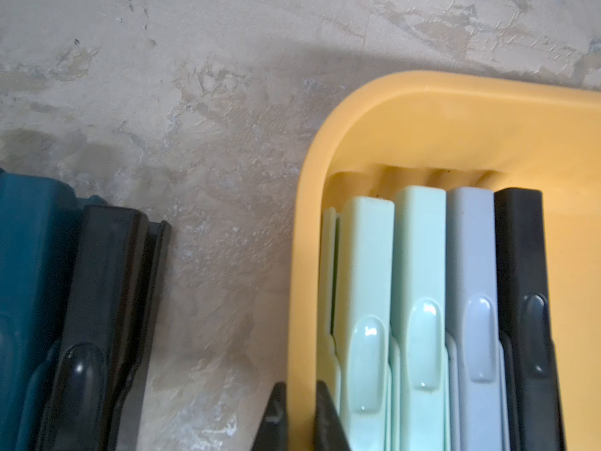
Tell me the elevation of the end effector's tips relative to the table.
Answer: Approximately 2.0in.
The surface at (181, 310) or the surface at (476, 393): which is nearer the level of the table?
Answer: The surface at (181, 310).
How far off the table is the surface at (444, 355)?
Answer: Approximately 1.3in.
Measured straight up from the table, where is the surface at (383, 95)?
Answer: Approximately 2.7in.
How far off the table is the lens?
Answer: Approximately 6.0in.
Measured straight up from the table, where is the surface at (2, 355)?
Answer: Approximately 1.3in.
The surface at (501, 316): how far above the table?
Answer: Approximately 1.2in.
